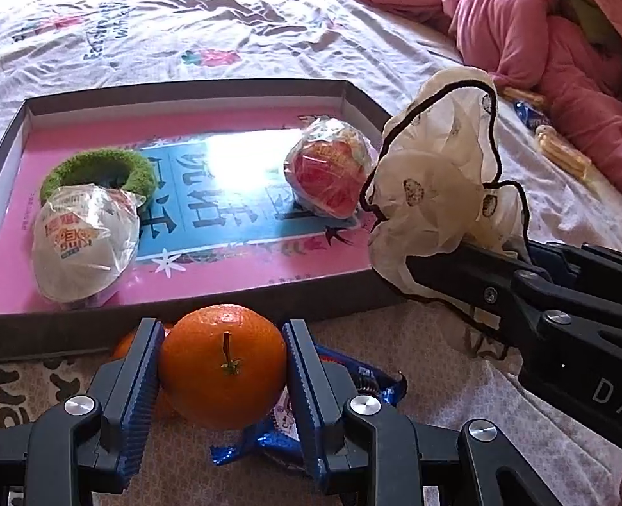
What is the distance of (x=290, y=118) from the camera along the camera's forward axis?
340 mm

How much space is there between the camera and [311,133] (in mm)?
239

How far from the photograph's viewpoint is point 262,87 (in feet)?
1.097

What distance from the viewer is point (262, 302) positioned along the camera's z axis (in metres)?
0.172

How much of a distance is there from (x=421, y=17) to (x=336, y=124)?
0.801 meters

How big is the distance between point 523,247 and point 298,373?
0.099 meters

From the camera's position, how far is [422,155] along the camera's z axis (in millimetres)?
117

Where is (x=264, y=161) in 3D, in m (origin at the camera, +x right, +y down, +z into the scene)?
(-0.033, -0.067, 0.284)

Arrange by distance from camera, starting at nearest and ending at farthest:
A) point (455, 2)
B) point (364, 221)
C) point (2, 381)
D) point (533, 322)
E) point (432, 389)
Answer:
point (533, 322)
point (2, 381)
point (432, 389)
point (364, 221)
point (455, 2)

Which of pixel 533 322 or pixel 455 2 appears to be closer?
pixel 533 322

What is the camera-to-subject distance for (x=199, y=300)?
156 millimetres

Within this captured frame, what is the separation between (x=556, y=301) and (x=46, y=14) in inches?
27.81

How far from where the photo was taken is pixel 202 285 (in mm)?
197

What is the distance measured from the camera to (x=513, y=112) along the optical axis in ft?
1.808

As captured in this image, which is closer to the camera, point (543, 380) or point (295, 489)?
point (543, 380)

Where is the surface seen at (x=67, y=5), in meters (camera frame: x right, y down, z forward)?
(-0.390, -0.422, 0.476)

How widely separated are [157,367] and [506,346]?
0.353 feet

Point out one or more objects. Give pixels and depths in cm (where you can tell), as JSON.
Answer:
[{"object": "blue snack packet", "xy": [362, 381]}, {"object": "grey box lid tray", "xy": [80, 333], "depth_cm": 14.4}, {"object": "green ring", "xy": [99, 173]}]
